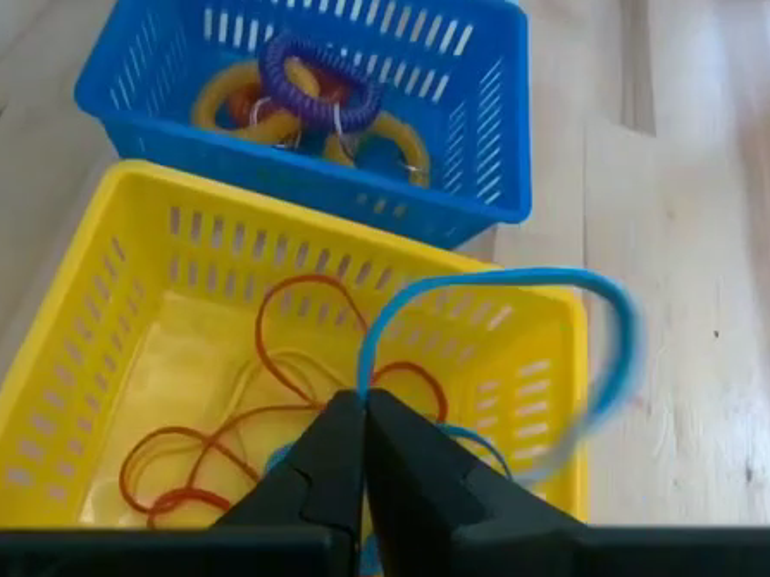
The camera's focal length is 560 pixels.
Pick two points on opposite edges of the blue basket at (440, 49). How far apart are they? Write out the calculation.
Physical span ≈ 14.8 cm
Edges: (104, 124), (527, 124)
Apparent span = 527 - 104 = 423 px
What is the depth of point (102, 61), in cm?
17.9
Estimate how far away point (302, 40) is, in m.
0.24
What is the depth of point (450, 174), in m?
0.25
